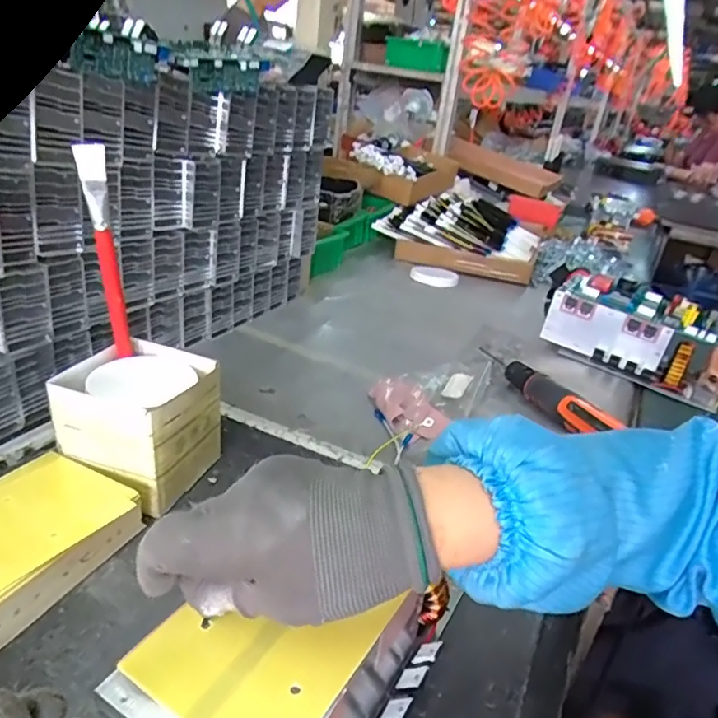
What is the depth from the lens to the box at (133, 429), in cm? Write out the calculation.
Edge pixels: (145, 340), (145, 514)
True span across the line of sight ≈ 16.3 cm
Span in pixels = 514 - 340 = 174 px
Focal length ≈ 560 px
Distance from the camera = focal length · true span / span in pixels = 560 · 16.3 / 174 = 52.5 cm
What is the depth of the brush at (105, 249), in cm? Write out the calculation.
Edge pixels: (87, 142), (117, 358)
True span across the line of sight ≈ 19.3 cm
Span in pixels = √((117 - 87)² + (358 - 142)²) = 218 px
Distance from the camera = focal length · true span / span in pixels = 560 · 19.3 / 218 = 49.6 cm
